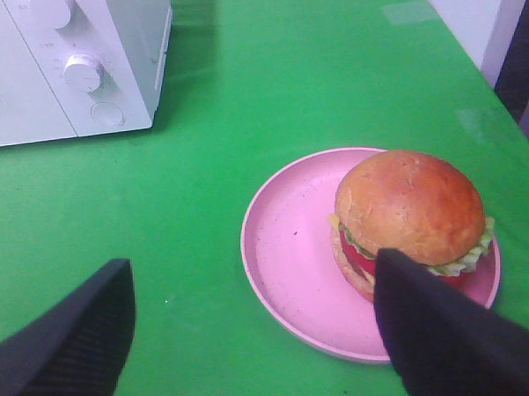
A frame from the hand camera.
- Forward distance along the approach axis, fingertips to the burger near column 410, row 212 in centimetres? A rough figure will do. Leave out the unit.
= 17
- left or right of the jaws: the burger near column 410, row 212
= right
